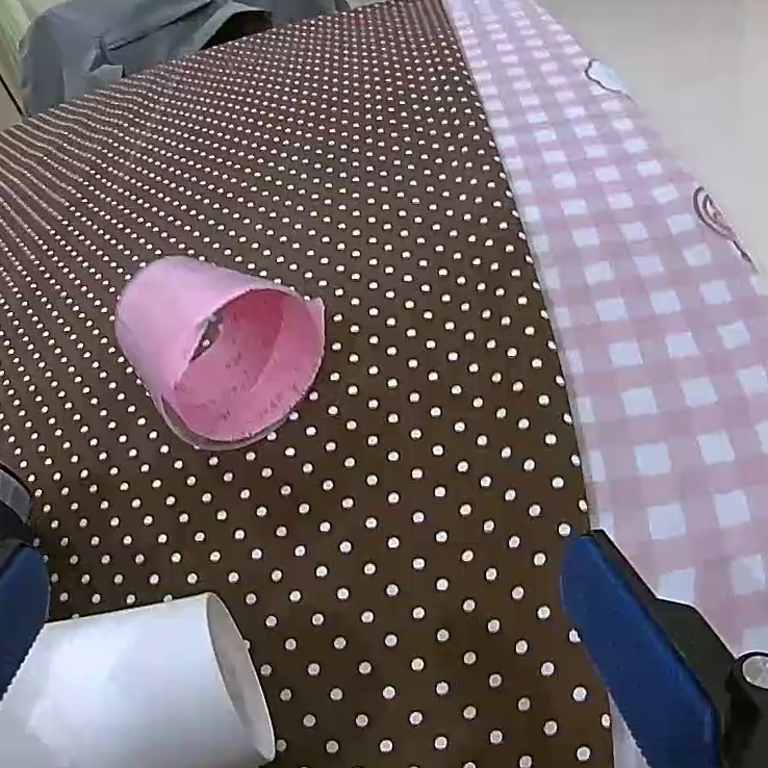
1. Tearing strips off a print of this image starting at its top, which of the white paper cup at x=116, y=718 or the pink cup at x=225, y=359 is torn away first? Return JSON.
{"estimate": "the pink cup"}
2. Pulled directly away from the camera, would the pink cup at x=225, y=359 lead the way ahead of the white paper cup at x=116, y=718? Return JSON.
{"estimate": "yes"}
3. To touch the pink cup at x=225, y=359, would the camera have to travel farther than the white paper cup at x=116, y=718 is from it? Return JSON.
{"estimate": "yes"}
